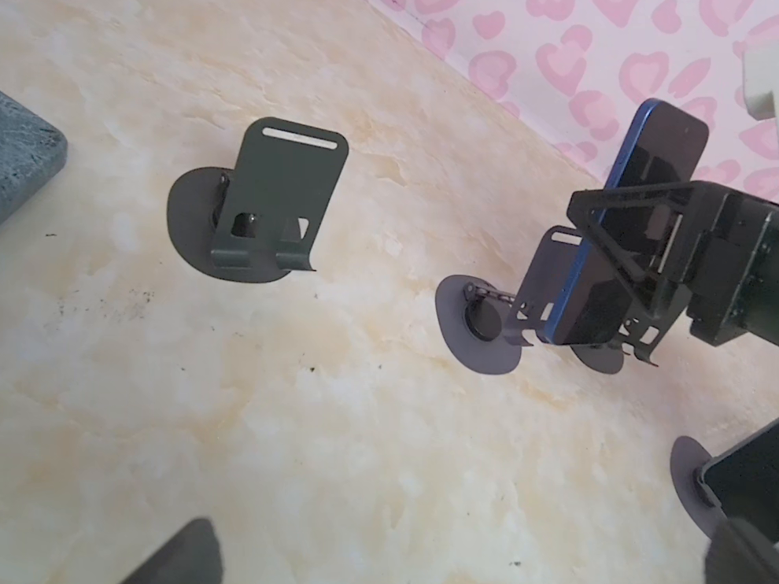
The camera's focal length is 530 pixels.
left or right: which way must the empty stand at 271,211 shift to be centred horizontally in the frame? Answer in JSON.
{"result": "right"}
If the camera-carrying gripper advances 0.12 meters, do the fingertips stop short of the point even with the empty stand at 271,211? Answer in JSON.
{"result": true}
